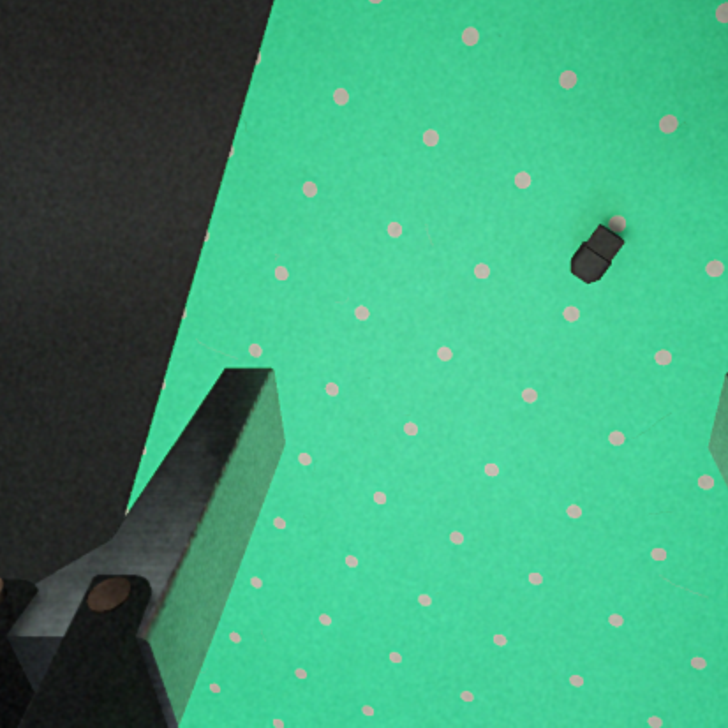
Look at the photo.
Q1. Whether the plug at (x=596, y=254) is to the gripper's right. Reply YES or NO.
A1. YES

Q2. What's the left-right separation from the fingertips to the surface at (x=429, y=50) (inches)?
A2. To line the gripper up with the surface at (x=429, y=50), it needs to move 1.1 in left.

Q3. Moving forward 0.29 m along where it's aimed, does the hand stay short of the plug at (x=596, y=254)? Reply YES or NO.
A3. NO

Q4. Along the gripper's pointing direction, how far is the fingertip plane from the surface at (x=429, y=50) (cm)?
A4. The fingertips would come level with the surface at (x=429, y=50) after a forward move of 28.5 cm.

